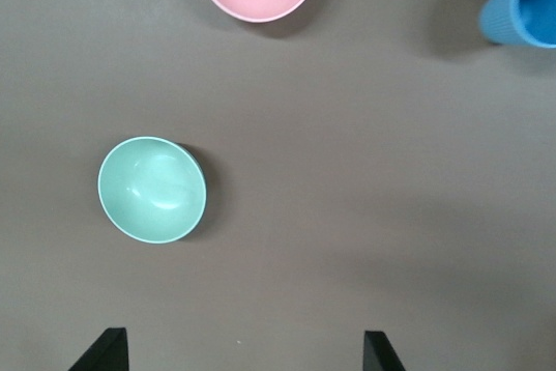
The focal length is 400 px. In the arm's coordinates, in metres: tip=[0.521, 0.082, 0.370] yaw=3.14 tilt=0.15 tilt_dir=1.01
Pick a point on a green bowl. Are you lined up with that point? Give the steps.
Green bowl: at (152, 187)
Going straight down, the gripper lands at: (286, 170)
Offset right in the picture ≈ -0.182 m
Offset up in the picture ≈ -0.022 m
Picture right, in the arm's axes = (cos(yaw), sin(yaw)) = (cos(3.14), sin(3.14)) = (-1.000, 0.002)
Picture up, in the arm's axes = (-sin(yaw), cos(yaw)) = (-0.002, -1.000)
Move = offset right × picture right + offset up × picture up = -0.182 × (-1.000, 0.002) + (-0.022) × (-0.002, -1.000) = (0.182, 0.022) m
Target = tip + move = (0.521, 0.082) + (0.182, 0.022) = (0.703, 0.104) m
Length of the move = √(0.182² + 0.022²) = 0.183 m
Lined up (within 0.02 m)? 0.183 ≥ 0.02, so no
